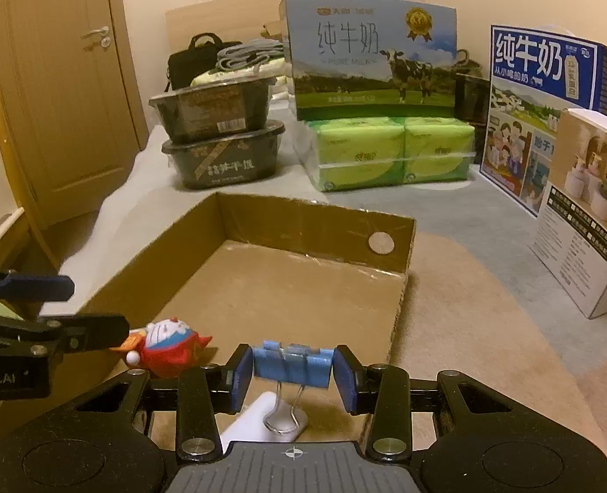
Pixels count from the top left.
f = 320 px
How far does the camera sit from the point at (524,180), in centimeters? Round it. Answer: approx. 40 centimeters
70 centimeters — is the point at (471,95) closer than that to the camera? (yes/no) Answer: yes
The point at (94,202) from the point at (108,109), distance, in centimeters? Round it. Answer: approx. 56 centimeters
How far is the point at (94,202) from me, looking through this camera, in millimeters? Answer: approx. 1608 millimeters
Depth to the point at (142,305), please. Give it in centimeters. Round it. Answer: approx. 26 centimeters
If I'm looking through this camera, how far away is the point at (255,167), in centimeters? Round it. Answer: approx. 51 centimeters
